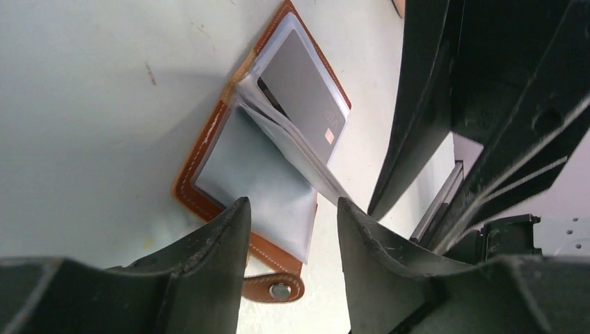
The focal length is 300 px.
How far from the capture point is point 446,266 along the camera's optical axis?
2.55 inches

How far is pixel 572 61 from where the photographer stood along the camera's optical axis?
0.101 m

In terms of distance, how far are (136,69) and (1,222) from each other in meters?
0.072

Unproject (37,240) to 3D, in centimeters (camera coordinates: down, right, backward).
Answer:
(2.5, -8.8, -10.1)

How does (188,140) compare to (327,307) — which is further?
(327,307)

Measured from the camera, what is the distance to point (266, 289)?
0.471 ft

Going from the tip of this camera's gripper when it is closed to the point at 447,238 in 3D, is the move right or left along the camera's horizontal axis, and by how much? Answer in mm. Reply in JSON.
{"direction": "right", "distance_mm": 72}

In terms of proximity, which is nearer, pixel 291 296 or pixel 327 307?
pixel 291 296

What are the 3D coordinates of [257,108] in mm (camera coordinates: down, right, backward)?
(-34, -23, -171)

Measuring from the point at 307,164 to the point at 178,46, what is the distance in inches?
3.79

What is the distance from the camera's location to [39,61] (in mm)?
102

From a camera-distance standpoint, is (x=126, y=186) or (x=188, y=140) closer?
(x=126, y=186)

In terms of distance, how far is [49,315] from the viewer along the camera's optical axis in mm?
33

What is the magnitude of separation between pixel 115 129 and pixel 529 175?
0.187 m

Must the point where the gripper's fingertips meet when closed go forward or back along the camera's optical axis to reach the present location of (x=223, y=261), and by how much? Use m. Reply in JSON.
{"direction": "back", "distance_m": 0.057}

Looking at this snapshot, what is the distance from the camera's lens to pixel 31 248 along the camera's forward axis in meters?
0.100

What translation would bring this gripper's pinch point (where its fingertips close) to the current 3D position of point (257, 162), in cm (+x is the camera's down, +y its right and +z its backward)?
(-2.1, -2.2, -3.3)

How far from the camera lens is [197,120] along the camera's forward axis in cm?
15.1

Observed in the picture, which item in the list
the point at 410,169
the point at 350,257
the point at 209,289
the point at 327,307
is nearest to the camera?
the point at 209,289

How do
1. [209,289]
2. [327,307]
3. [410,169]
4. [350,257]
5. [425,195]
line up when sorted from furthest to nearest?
[425,195] → [327,307] → [410,169] → [350,257] → [209,289]

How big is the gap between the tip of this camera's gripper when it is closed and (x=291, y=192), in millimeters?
51

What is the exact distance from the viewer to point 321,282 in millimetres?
238

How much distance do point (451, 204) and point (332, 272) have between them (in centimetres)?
14.0

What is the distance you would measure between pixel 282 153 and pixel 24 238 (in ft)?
0.429

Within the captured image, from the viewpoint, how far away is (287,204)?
0.195m

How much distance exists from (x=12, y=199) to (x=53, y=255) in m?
0.023

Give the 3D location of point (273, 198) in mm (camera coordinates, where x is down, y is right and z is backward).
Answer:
(19, -15, -187)
